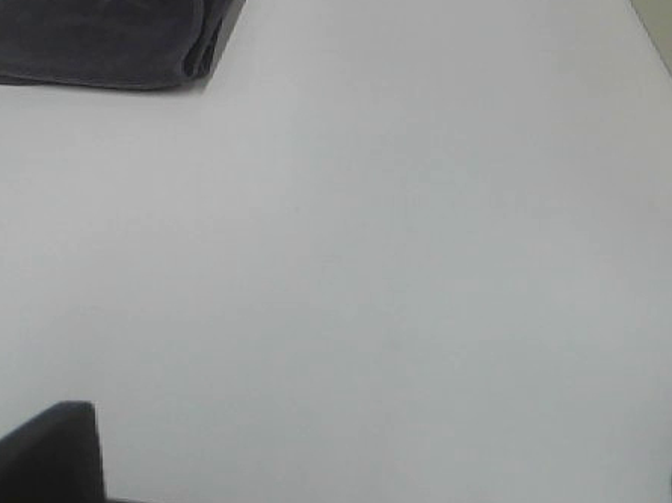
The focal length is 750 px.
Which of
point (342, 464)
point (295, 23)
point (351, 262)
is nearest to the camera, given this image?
point (342, 464)

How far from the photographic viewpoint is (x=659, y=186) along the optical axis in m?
0.410

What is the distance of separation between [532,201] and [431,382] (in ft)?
0.406

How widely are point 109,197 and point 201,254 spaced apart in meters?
0.070

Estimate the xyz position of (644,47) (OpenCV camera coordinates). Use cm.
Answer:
(19.7, -13.0, 47.5)

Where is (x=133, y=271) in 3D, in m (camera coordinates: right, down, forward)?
(-0.106, 0.010, 0.407)

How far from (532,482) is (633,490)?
4.3cm

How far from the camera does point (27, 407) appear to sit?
0.366m

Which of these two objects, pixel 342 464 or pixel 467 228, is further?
pixel 467 228

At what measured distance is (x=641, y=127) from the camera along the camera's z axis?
1.433 feet

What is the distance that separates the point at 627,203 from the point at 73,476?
1.177ft

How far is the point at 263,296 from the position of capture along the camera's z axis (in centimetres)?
39.1

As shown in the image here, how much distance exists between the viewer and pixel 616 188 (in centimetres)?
41.2

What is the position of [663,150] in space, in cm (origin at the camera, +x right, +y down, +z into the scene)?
(18.8, -5.8, 42.5)

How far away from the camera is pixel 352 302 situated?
0.385m

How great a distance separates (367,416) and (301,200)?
13.5 cm

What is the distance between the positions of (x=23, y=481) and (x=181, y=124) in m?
0.388

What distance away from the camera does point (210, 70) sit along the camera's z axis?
1.624ft

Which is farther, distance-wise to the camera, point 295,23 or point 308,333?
point 295,23

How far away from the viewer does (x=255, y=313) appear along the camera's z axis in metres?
0.385

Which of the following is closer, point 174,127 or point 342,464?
point 342,464

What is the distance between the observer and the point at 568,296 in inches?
14.76

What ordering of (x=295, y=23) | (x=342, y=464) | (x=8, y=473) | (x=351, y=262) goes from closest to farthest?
(x=8, y=473)
(x=342, y=464)
(x=351, y=262)
(x=295, y=23)
